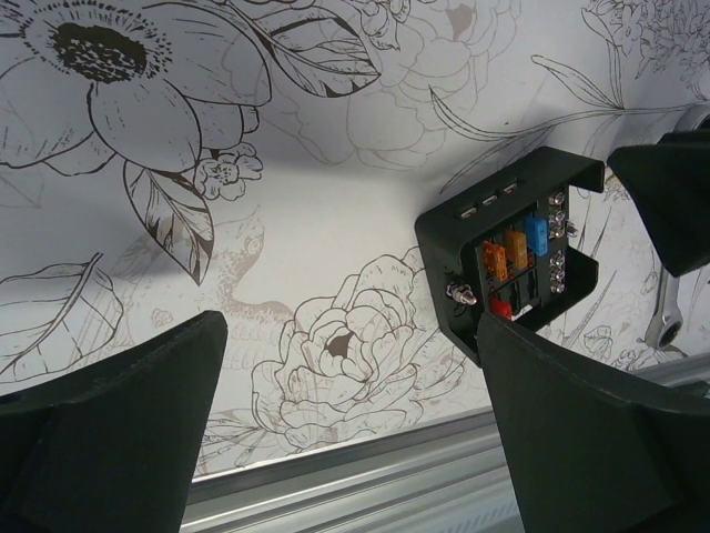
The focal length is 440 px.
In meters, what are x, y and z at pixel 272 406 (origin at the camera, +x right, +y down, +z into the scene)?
(-0.042, 0.070, 0.218)

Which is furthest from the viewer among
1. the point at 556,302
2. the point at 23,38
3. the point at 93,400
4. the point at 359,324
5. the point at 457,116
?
the point at 556,302

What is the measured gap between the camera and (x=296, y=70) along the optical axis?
0.496 ft

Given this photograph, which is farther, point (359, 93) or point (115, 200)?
point (359, 93)

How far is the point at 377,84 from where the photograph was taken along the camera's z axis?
0.550ft

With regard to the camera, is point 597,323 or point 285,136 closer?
point 285,136

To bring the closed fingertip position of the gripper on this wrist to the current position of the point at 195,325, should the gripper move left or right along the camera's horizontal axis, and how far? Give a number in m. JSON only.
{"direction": "left", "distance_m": 0.040}

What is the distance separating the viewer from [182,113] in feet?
0.46

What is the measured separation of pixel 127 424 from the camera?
0.09 metres

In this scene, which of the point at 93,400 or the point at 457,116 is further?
the point at 457,116

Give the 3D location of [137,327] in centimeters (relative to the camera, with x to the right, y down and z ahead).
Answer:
(-8.4, 2.3, 16.6)

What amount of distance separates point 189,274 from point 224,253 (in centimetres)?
1.6

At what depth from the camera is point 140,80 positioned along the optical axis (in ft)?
0.43

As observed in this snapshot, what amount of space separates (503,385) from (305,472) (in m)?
0.17

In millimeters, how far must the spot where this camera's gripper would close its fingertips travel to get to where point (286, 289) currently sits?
48

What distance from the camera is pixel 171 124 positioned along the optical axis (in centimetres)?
14.1

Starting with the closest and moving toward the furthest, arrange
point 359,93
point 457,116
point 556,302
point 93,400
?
point 93,400 < point 359,93 < point 457,116 < point 556,302

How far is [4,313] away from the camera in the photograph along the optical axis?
14.3 centimetres

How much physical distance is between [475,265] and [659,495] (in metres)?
0.14

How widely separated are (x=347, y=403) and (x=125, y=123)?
17.6 centimetres

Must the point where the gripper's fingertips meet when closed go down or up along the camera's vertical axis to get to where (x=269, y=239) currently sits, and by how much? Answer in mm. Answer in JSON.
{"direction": "up", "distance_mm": 30}

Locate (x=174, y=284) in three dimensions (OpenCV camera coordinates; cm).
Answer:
(-6.9, 0.6, 16.6)

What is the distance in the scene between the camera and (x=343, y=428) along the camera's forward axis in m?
0.25

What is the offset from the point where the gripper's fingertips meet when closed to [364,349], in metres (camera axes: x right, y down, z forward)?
(0.011, 0.025, 0.080)

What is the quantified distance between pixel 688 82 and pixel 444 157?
0.18 metres

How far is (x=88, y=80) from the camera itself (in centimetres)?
12.6

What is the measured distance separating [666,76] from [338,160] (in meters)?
0.21
